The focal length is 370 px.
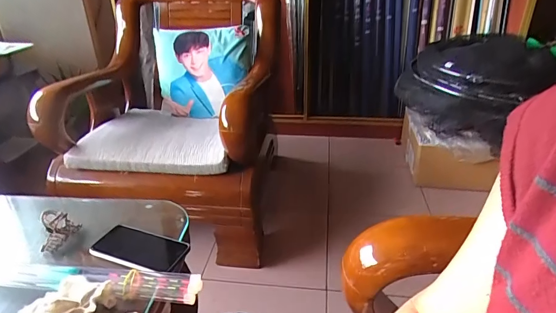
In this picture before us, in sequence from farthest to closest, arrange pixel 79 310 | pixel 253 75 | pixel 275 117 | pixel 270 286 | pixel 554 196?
pixel 275 117 > pixel 253 75 > pixel 270 286 > pixel 79 310 > pixel 554 196

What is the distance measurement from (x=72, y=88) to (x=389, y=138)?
158.3cm

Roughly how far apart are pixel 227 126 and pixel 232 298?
21.61 inches

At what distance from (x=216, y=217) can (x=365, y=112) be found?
45.99 inches

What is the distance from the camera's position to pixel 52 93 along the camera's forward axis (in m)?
1.165

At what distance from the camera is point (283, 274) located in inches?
47.02

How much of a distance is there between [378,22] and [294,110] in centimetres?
71.8

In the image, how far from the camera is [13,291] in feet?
1.922

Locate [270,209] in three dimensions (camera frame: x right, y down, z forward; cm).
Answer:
(-2.9, 20.6, 145.8)

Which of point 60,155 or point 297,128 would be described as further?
point 297,128

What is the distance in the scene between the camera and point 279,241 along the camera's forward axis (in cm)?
146.7

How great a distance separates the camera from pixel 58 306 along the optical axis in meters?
0.502

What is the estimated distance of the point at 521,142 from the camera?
0.774 feet

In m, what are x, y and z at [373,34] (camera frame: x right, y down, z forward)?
(0.471, -0.599, 1.839)

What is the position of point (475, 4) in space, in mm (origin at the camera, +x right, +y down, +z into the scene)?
(981, -753, 1851)

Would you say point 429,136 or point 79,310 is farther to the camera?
point 429,136

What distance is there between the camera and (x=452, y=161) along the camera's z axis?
4.783 feet

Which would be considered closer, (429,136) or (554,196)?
(554,196)

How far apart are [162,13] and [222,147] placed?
0.840 meters

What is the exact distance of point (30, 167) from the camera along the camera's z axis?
1.262 meters

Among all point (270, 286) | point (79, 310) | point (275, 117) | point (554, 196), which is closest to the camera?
point (554, 196)

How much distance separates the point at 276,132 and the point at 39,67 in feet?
4.137

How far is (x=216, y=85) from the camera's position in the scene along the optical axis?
4.689 feet
